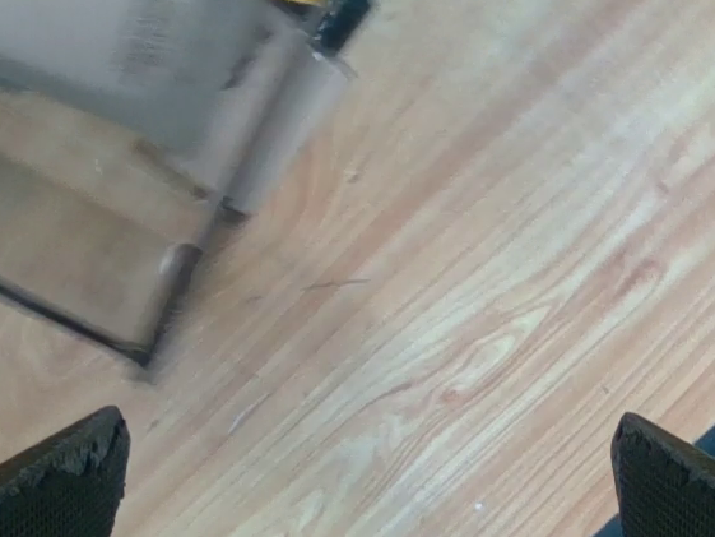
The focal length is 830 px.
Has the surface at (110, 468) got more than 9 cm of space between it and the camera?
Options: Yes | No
Yes
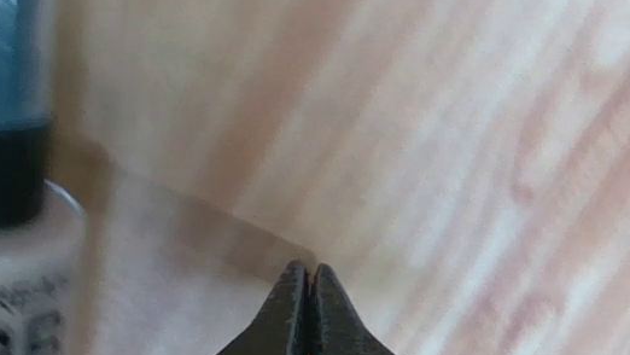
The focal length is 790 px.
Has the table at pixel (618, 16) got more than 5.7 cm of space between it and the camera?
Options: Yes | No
Yes
